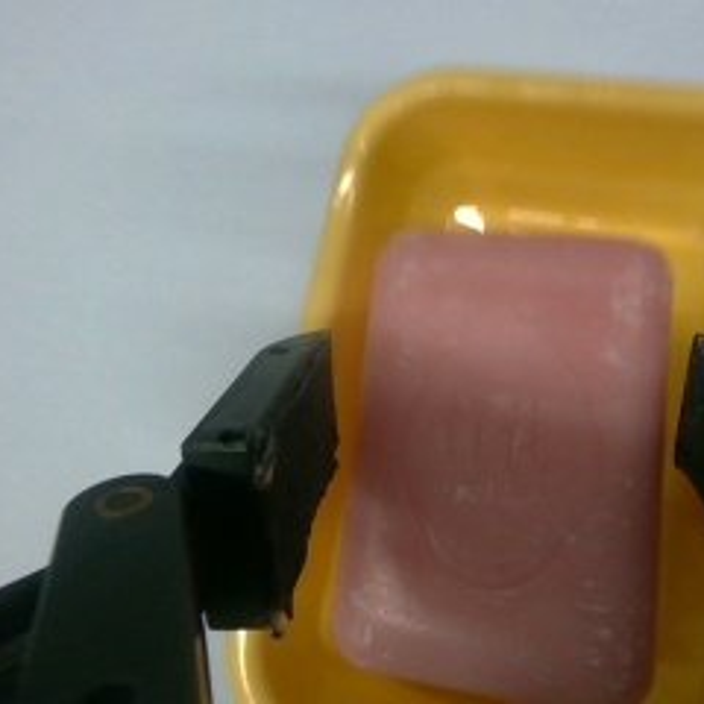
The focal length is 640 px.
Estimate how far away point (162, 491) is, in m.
0.067
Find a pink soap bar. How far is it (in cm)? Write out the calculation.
Location: (494, 594)
Endpoints: (357, 459), (658, 474)
Apparent span = √((658 − 357)² + (474 − 459)²) = 301 px
Physical span ≈ 4.1 cm
Distance = focal length × physical span / apparent span = 640 × 4.1 / 301 = 8.7 cm
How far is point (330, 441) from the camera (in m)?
0.093
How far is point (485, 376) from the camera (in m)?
0.089
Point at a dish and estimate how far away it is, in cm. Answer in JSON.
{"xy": [702, 171], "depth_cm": 12.2}
